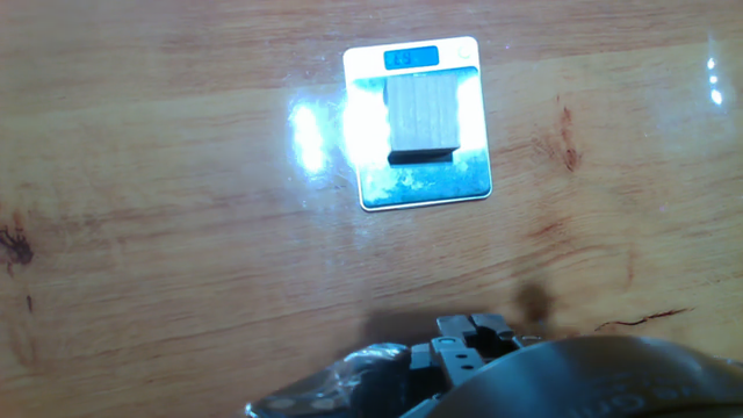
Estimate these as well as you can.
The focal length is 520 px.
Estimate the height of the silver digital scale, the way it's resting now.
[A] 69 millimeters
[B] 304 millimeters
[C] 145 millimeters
A
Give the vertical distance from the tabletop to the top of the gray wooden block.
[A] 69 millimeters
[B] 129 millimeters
A
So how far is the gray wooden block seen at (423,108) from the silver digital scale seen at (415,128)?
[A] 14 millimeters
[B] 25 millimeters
A
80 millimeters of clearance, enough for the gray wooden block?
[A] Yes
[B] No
A
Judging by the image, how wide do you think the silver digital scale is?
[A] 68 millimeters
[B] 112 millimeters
B
